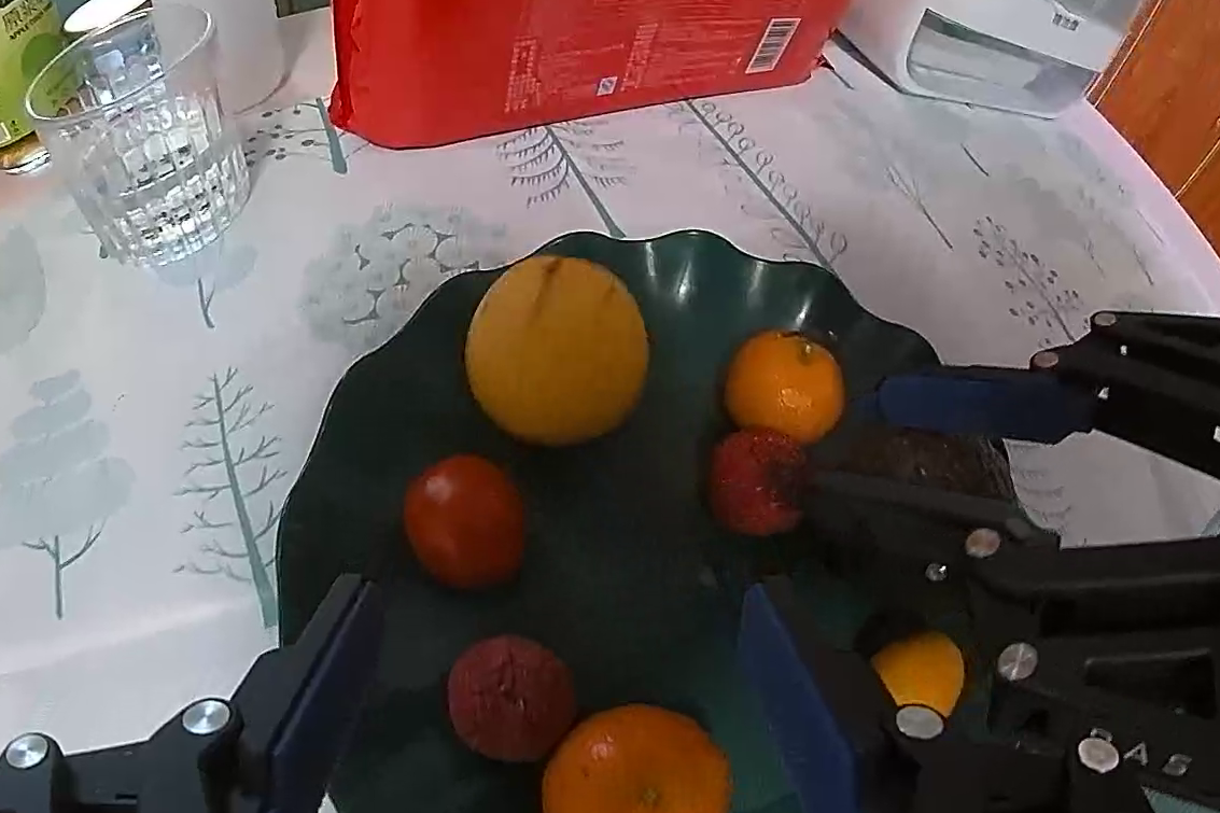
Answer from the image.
**teleop here, will the yellow melon seen at (556, 353) fit between the pads at 30 millimeters open?
A: Yes
B: No**
B

**Say the depth of the green plate.
A: 101 millimeters
B: 53 millimeters
C: 360 millimeters
D: 191 millimeters**
D

**Compared to 54 millimeters, is the small red tomato seen at (460, 508) wider?
A: No
B: Yes**
A

